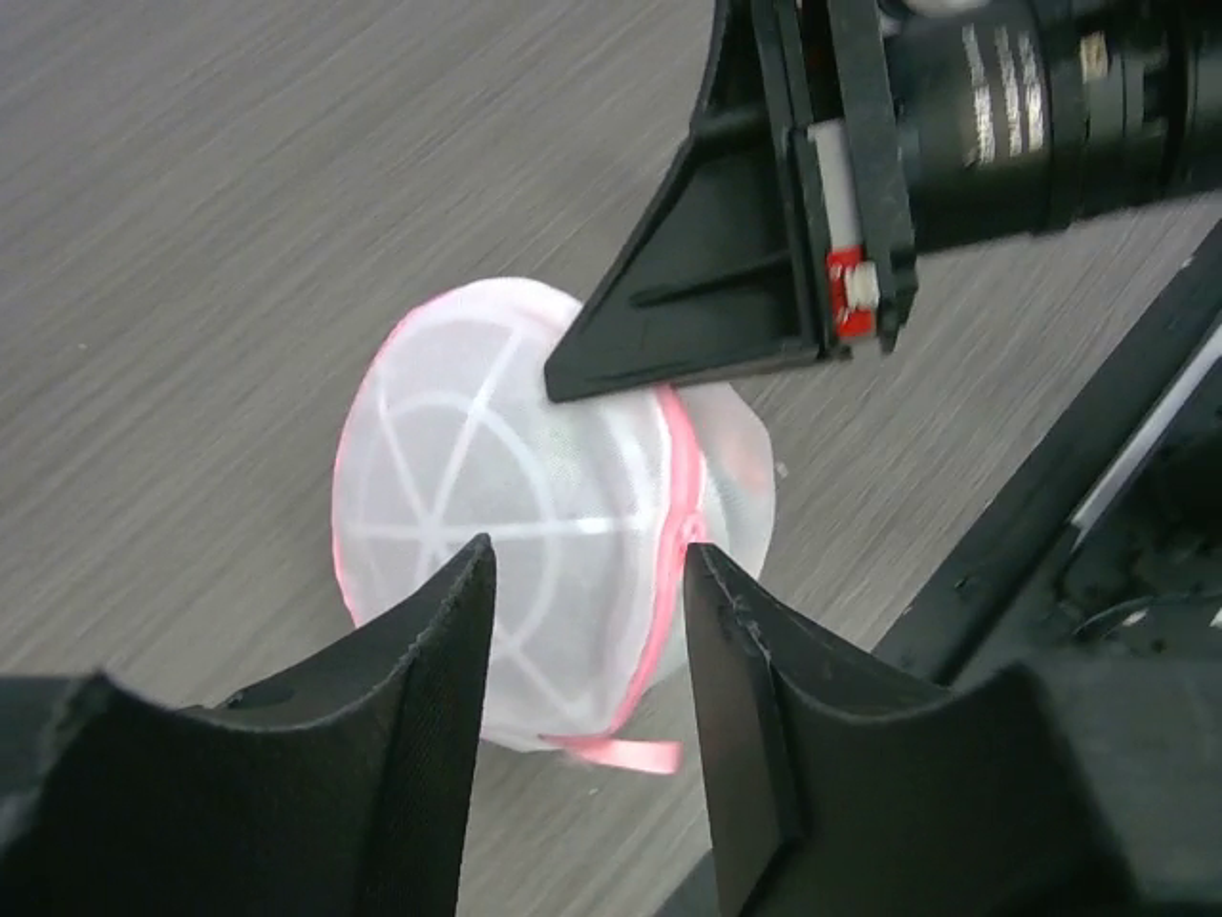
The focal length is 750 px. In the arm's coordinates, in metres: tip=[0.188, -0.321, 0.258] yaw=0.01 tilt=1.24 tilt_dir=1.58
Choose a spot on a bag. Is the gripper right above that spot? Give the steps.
Bag: pixel (592, 495)
Spot straight below the gripper: (597, 616)
Gap right in the picture ≈ -0.002 m
Gap up in the picture ≈ 0.033 m
Picture right, in the arm's axes = (cos(yaw), sin(yaw)) = (cos(0.01), sin(0.01)) = (1.000, 0.010)
Picture up, in the arm's axes = (-sin(yaw), cos(yaw)) = (-0.010, 1.000)
Move = gap right * picture right + gap up * picture up = -0.002 * (1.000, 0.010) + 0.033 * (-0.010, 1.000) = (-0.002, 0.033) m
Target = tip + move = (0.188, -0.321) + (-0.002, 0.033) = (0.186, -0.288) m
Length of the move = sqrt((-0.002)^2 + 0.033^2) = 0.033 m
Lined up (within 0.02 m)? 0.033 >= 0.02, so no
